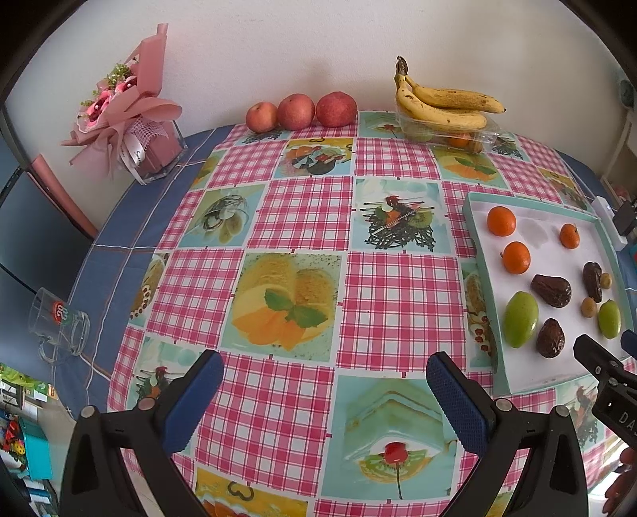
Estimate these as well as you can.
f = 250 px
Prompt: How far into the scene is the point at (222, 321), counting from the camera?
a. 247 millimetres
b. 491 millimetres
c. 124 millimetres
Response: a.

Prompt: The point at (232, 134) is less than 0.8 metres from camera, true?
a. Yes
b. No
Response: a.

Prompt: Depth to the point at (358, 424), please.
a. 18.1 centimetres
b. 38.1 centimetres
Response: a.

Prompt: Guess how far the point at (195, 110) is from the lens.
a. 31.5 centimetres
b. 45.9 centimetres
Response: b.

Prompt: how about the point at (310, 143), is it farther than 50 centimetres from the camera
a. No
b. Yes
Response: a.

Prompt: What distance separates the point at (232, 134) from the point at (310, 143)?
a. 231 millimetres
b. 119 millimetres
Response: a.

